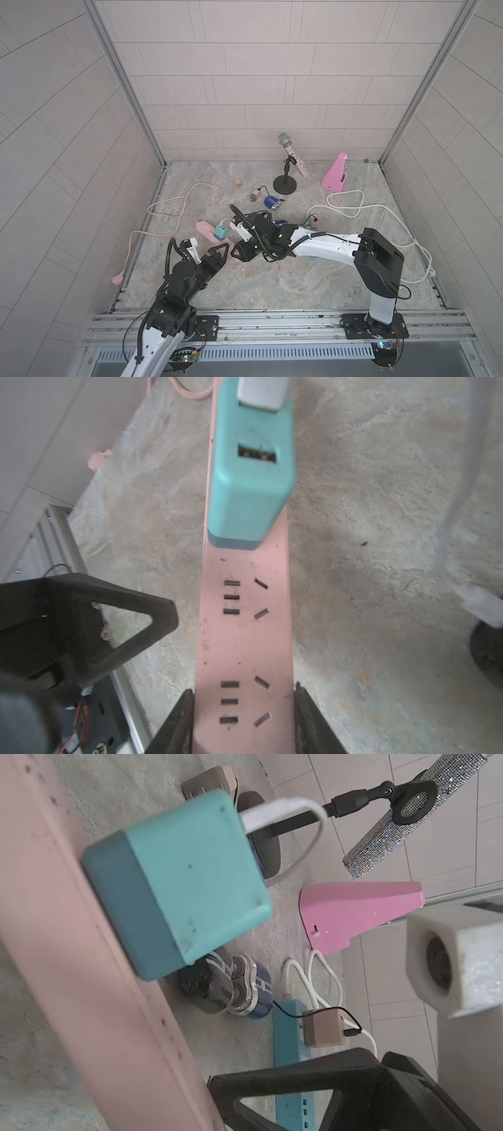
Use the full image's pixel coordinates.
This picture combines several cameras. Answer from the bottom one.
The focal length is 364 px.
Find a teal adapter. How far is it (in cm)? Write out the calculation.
Position in the image: (182, 888)
Edges: (110, 920), (251, 849)
Size in the image = √((251 − 110)² + (920 − 849)²) = 158 px
True size ≈ 4.2 cm
Distance = focal length × true size ÷ size in the image = 364 × 4.2 ÷ 158 = 9.7 cm
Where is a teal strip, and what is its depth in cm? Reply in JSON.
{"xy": [287, 1038], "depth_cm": 42.3}
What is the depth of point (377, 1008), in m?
0.910
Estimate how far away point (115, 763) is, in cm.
26.8
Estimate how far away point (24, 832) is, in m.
0.086
